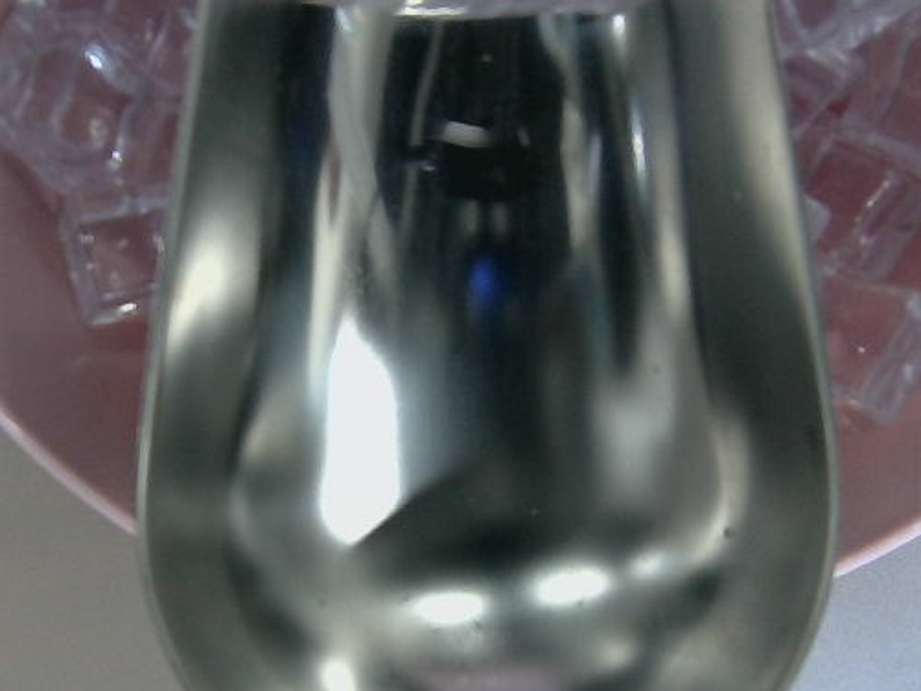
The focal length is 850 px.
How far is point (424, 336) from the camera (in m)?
0.135
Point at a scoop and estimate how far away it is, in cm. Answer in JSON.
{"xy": [479, 461], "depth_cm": 13.6}
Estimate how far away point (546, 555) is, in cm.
13.5
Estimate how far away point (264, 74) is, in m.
0.120
